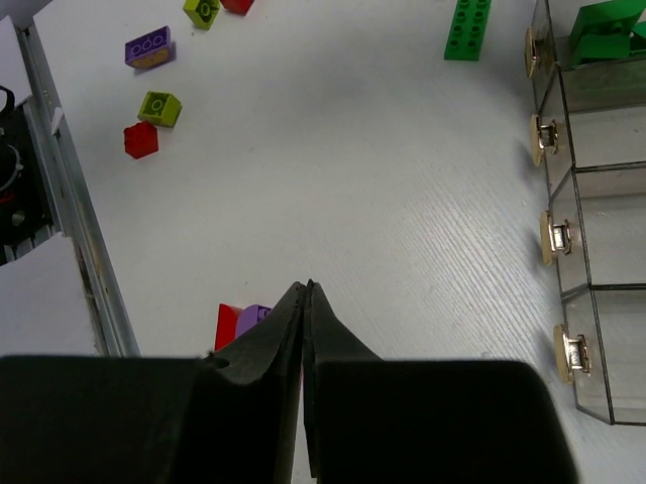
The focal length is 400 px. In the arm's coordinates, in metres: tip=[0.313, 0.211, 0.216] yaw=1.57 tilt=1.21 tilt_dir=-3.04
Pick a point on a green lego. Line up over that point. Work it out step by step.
Green lego: at (469, 17)
Going straight down, the gripper lands at: (381, 337)
Gap right in the picture ≈ 0.100 m
Gap up in the picture ≈ 0.295 m
Picture right, in the arm's axes = (cos(yaw), sin(yaw)) = (cos(1.57), sin(1.57)) = (0.001, 1.000)
Picture up, in the arm's axes = (-sin(yaw), cos(yaw)) = (-1.000, 0.001)
Move = gap right * picture right + gap up * picture up = 0.100 * (0.001, 1.000) + 0.295 * (-1.000, 0.001) = (-0.295, 0.100) m
Goal = tip + move = (0.313, 0.211) + (-0.295, 0.100) = (0.018, 0.311) m
Distance to move = sqrt((-0.295)^2 + 0.100^2) = 0.311 m
Lined up before the move (within 0.02 m)? 0.311 >= 0.02, so no
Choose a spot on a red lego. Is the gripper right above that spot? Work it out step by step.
Red lego: at (139, 136)
Going straight down, the gripper lands at: (381, 337)
Gap right in the picture ≈ -0.266 m
Gap up in the picture ≈ 0.229 m
Picture right, in the arm's axes = (cos(yaw), sin(yaw)) = (cos(1.57), sin(1.57)) = (0.001, 1.000)
Picture up, in the arm's axes = (-sin(yaw), cos(yaw)) = (-1.000, 0.001)
Move = gap right * picture right + gap up * picture up = -0.266 * (0.001, 1.000) + 0.229 * (-1.000, 0.001) = (-0.229, -0.266) m
Goal = tip + move = (0.313, 0.211) + (-0.229, -0.266) = (0.084, -0.055) m
Distance to move = sqrt((-0.229)^2 + (-0.266)^2) = 0.351 m
Lined up (within 0.02 m)? 0.351 >= 0.02, so no
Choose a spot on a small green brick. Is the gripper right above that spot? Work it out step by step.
Small green brick: at (159, 110)
Going straight down, the gripper lands at: (381, 337)
Gap right in the picture ≈ -0.241 m
Gap up in the picture ≈ 0.258 m
Picture right, in the arm's axes = (cos(yaw), sin(yaw)) = (cos(1.57), sin(1.57)) = (0.001, 1.000)
Picture up, in the arm's axes = (-sin(yaw), cos(yaw)) = (-1.000, 0.001)
Move = gap right * picture right + gap up * picture up = -0.241 * (0.001, 1.000) + 0.258 * (-1.000, 0.001) = (-0.258, -0.241) m
Goal = tip + move = (0.313, 0.211) + (-0.258, -0.241) = (0.055, -0.030) m
Distance to move = sqrt((-0.258)^2 + (-0.241)^2) = 0.353 m
Lined up (within 0.02 m)? 0.353 >= 0.02, so no
